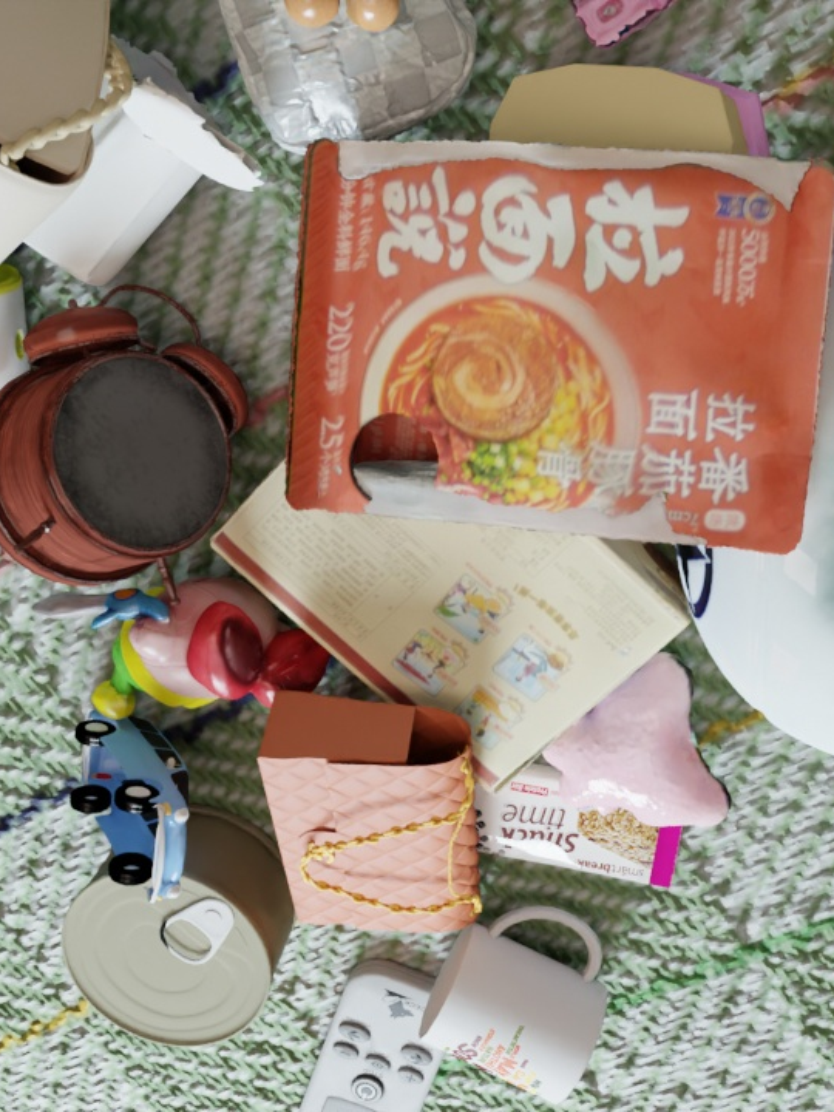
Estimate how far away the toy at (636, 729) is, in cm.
77.6
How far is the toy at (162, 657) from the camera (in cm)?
77.5
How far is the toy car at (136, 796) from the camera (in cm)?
79.7
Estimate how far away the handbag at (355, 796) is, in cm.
78.1
